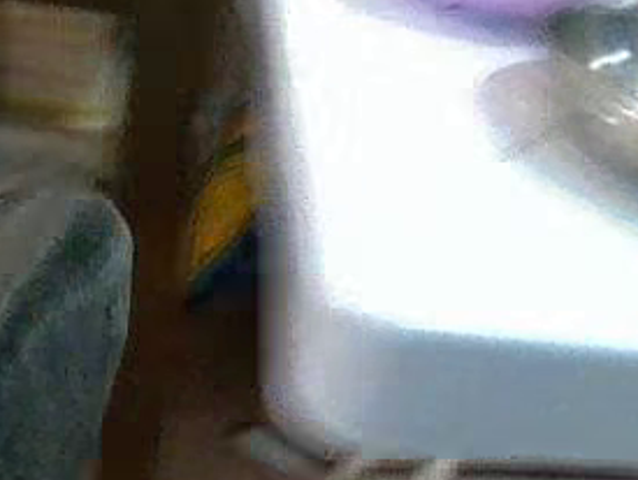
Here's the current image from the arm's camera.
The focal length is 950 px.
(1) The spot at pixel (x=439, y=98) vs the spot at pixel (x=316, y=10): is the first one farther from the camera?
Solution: nope
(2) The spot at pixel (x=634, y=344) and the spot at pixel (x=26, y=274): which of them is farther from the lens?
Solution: the spot at pixel (x=634, y=344)
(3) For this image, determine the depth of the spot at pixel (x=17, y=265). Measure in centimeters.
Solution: About 8.0 centimetres.
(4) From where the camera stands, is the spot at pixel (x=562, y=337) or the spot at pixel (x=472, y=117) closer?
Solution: The spot at pixel (x=562, y=337) sits closer.
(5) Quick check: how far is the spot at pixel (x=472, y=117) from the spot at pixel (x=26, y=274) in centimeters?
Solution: Somewhere around 25.4 centimetres.
